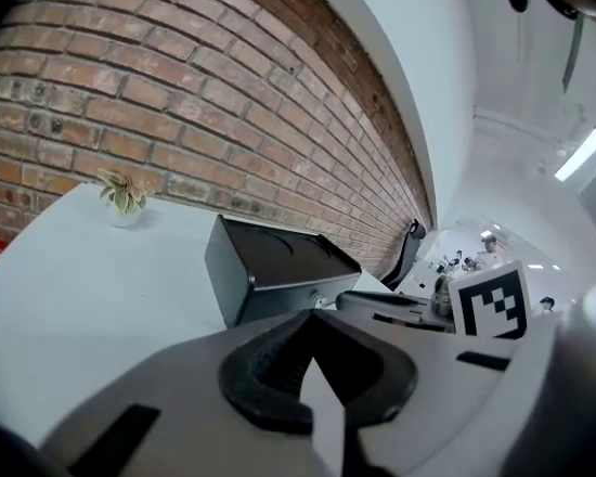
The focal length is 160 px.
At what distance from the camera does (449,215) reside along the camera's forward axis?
2252 mm

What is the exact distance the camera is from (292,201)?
21.50 inches

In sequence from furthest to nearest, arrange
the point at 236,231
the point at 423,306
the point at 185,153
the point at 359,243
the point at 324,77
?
the point at 359,243 > the point at 324,77 > the point at 185,153 > the point at 236,231 > the point at 423,306

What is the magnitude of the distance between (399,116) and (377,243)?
89.6 cm

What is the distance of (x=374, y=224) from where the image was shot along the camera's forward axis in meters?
1.004

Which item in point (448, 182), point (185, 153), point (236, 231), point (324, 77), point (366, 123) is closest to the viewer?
point (236, 231)

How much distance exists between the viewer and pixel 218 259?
0.649ft

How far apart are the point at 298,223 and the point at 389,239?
1089mm

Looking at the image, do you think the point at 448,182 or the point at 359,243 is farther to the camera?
the point at 448,182

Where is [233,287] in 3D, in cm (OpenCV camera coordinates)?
(-6.6, 5.1, 16.0)

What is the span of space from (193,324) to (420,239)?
1995 millimetres

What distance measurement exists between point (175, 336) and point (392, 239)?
5.302 feet

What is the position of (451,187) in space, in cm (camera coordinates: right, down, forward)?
(196.8, -63.3, 154.3)

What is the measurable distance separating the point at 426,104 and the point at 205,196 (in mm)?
930

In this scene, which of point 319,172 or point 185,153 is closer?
point 185,153

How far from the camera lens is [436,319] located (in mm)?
102

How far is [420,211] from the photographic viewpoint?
160.1cm

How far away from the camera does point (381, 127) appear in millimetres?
585

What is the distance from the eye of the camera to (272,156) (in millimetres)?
427

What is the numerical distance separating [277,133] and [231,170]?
0.162m

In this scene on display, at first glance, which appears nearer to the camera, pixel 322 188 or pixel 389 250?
pixel 322 188

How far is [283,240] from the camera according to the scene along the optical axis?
282 millimetres

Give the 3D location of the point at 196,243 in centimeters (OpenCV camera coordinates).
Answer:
(-18.2, 1.1, 27.1)
